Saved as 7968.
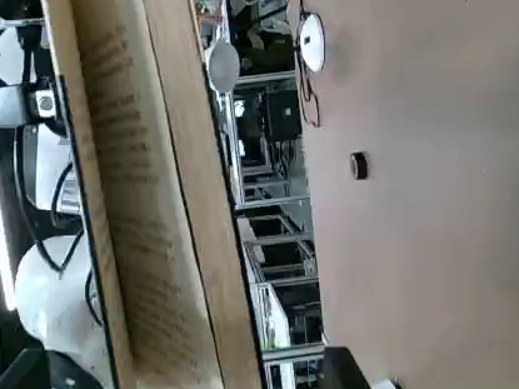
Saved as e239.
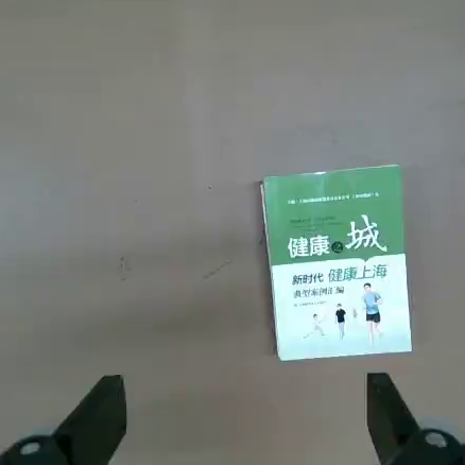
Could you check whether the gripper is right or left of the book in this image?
left
